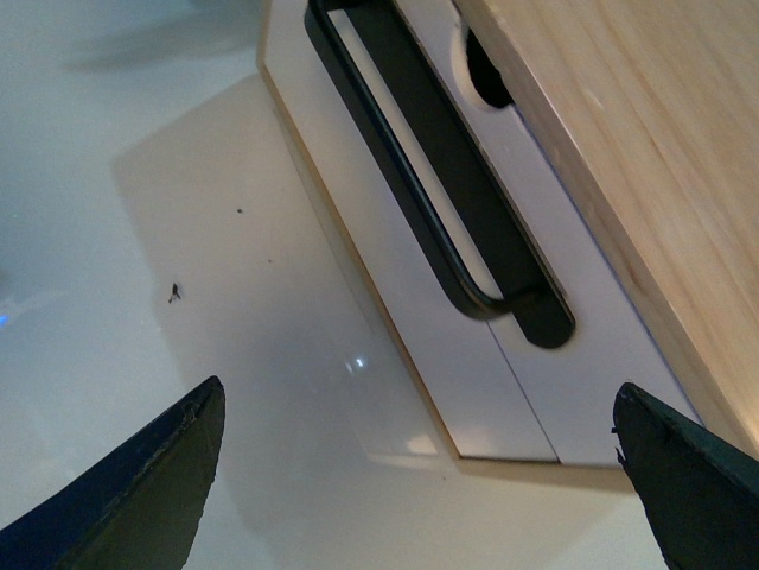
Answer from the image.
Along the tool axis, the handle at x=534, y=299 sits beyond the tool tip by 8.3 centimetres.
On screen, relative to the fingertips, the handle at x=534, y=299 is higher.
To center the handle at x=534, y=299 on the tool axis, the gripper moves 5.2 centimetres right and 2.6 centimetres down.
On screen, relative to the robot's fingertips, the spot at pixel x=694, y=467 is lower.
